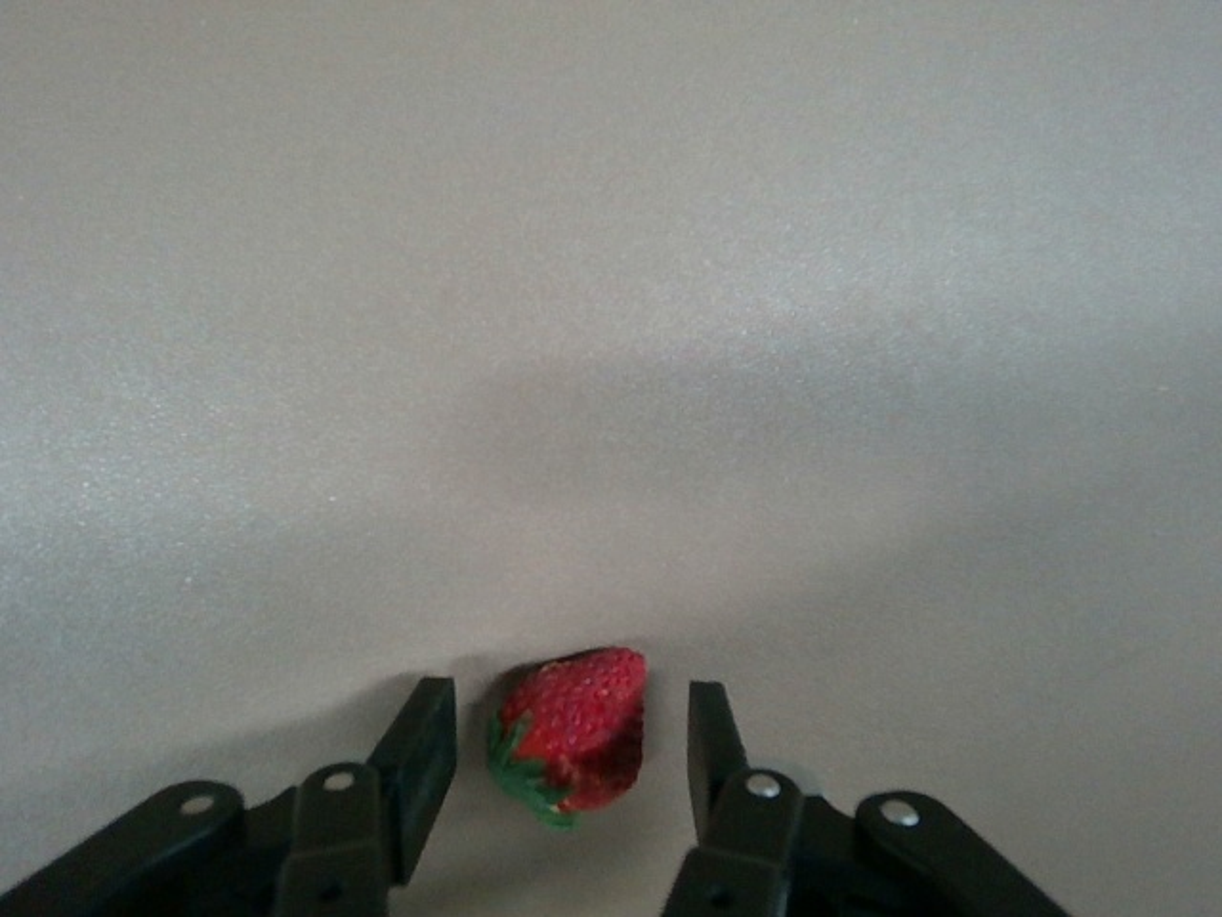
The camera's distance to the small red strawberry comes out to 14.6 cm.
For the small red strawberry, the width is 3.2 cm.
